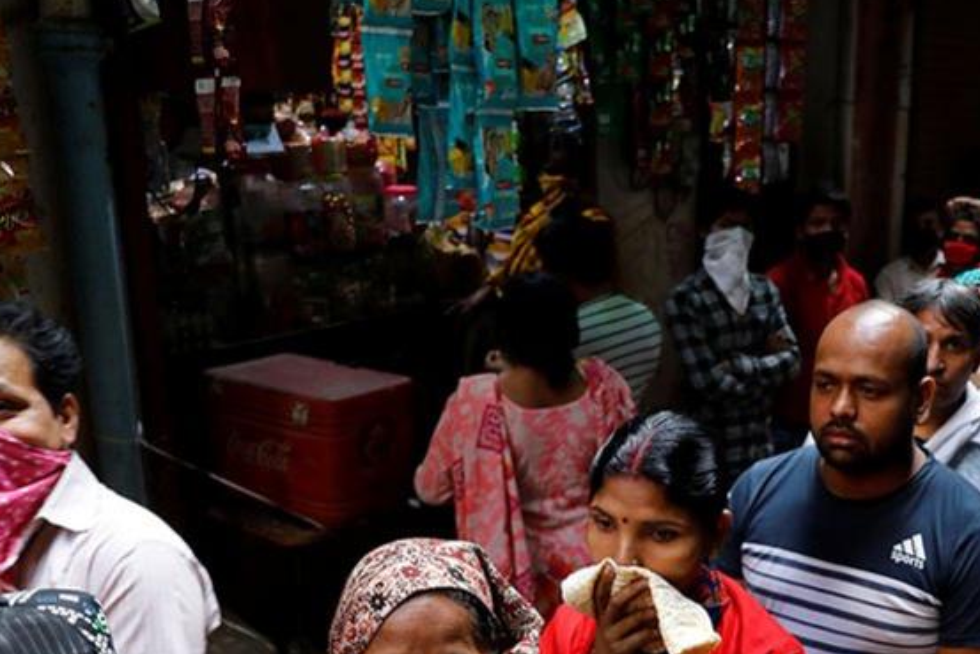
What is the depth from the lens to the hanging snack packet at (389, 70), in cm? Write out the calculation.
Edges: (386, 24), (386, 135)
Actual span across the line of sight ≈ 36.8 cm
Apparent span = 135 − 24 = 111 px
Focal length ≈ 1120 px
Distance = focal length × actual span ÷ apparent span = 1120 × 36.8 ÷ 111 = 371.3 cm
